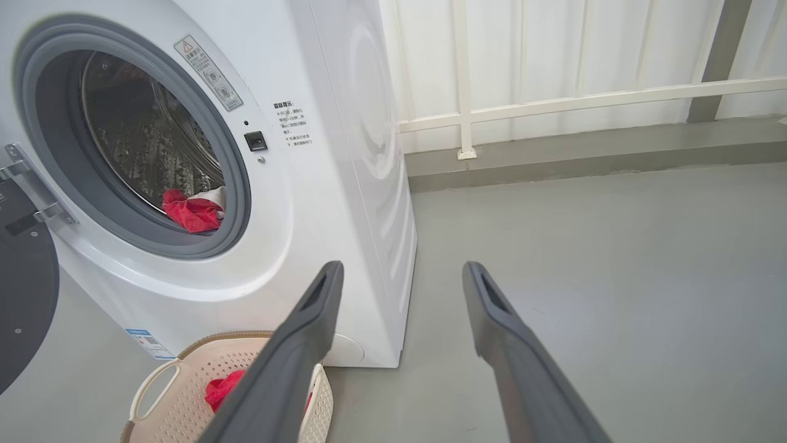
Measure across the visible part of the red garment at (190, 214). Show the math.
True span ≈ 6.1 cm
Opposite edges: (186, 228), (196, 196)
Apparent span = √((196 - 186)² + (228 - 196)²) = 34 px
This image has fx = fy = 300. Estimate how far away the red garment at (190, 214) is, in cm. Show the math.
Distance from the camera = focal length · true span / apparent span = 300 · 6.1 / 34 = 53.8 cm
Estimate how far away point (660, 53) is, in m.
0.96
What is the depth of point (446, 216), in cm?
104.8
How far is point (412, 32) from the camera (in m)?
1.09
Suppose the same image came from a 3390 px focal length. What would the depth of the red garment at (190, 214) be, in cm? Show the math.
Distance from the camera = focal length · true span / apparent span = 3390 · 6.1 / 34 = 608.2 cm
